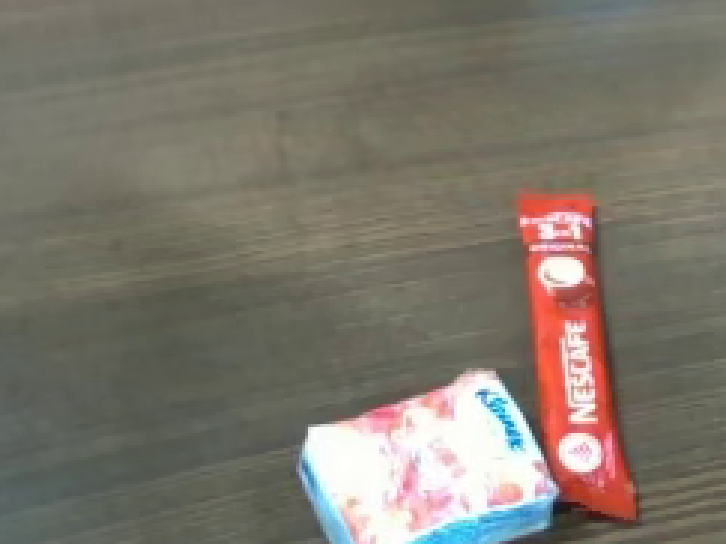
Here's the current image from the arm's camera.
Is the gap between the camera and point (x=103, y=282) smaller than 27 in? yes
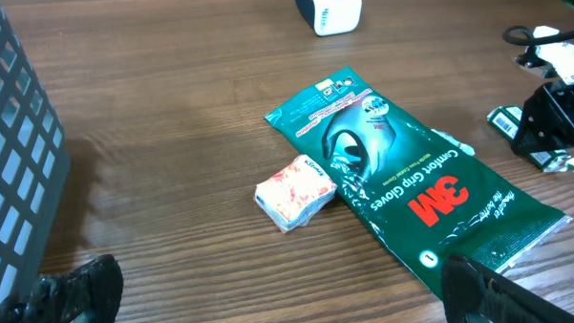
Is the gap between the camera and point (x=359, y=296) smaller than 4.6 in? no
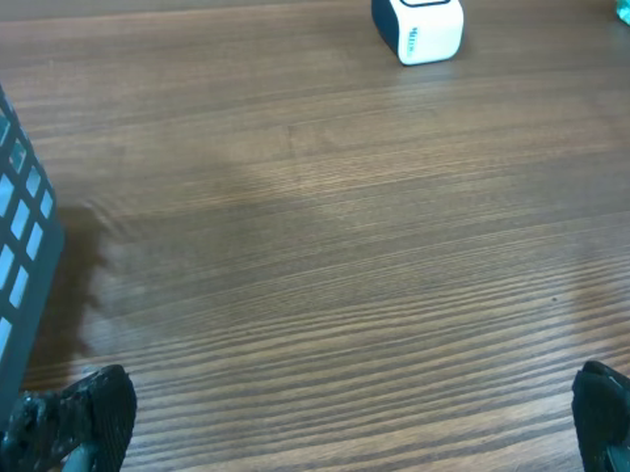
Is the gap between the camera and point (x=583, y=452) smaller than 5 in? yes
